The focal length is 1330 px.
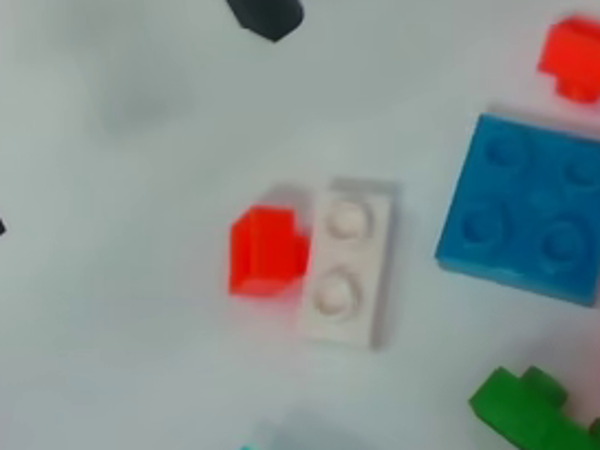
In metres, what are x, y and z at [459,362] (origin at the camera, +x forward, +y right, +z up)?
(0.268, 0.032, -0.028)

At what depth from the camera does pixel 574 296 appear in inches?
10.26

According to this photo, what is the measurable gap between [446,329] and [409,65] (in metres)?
0.058

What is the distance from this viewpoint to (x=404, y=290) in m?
0.275

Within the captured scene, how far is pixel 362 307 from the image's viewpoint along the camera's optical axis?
271 millimetres

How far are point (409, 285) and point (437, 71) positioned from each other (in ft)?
0.154

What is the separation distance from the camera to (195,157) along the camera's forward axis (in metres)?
0.295

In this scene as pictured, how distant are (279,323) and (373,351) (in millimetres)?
21

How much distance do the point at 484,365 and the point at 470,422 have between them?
0.012 m

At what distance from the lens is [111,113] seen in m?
0.303

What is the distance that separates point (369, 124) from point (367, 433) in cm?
6.6

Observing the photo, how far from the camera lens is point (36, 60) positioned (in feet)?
1.025

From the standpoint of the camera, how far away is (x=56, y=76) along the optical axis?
0.310 metres

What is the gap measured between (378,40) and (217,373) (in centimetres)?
8.0

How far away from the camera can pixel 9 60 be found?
314 mm

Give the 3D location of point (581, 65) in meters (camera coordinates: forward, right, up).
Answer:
(0.267, 0.055, 0.031)

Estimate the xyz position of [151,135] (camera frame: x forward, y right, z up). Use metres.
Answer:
(0.299, -0.034, 0.020)

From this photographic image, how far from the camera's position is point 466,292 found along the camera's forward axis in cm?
27.2
